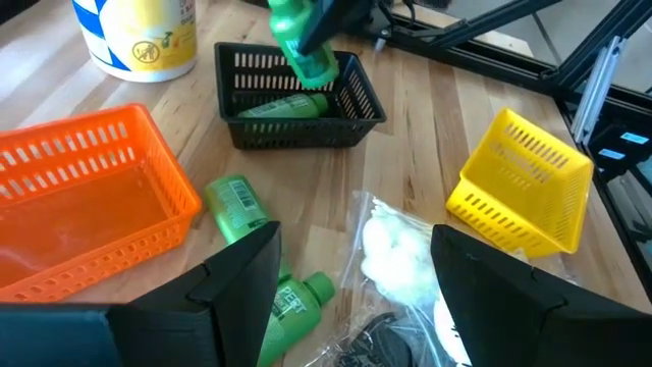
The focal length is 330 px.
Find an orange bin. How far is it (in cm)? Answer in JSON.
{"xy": [100, 202], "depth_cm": 26.3}
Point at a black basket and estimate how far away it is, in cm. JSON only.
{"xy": [257, 77], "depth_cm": 36.4}
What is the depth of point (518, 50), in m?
0.61
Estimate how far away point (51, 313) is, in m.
0.03
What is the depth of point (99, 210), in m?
0.26
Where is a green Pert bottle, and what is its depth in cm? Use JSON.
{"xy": [240, 215], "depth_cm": 26.0}
